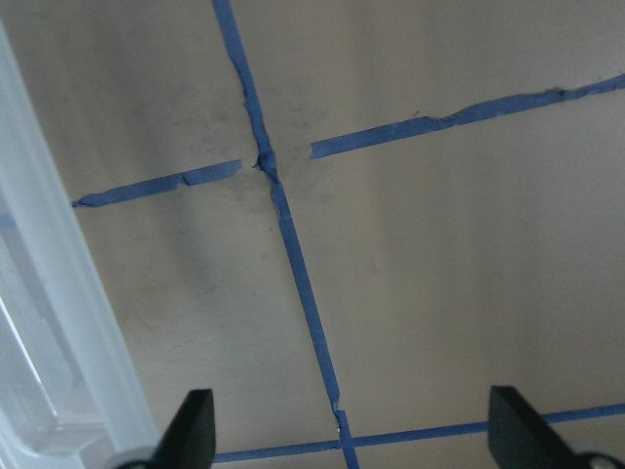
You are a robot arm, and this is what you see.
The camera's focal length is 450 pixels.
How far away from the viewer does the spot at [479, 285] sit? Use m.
I'd say 0.308 m.
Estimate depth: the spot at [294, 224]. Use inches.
I'd estimate 11.9 in.
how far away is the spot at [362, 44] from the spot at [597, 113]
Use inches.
That's roughly 5.6 in.
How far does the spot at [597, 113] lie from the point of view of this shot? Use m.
About 0.262 m from the camera.
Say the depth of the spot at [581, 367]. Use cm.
The depth is 32.5 cm.
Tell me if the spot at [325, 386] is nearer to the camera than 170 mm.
no
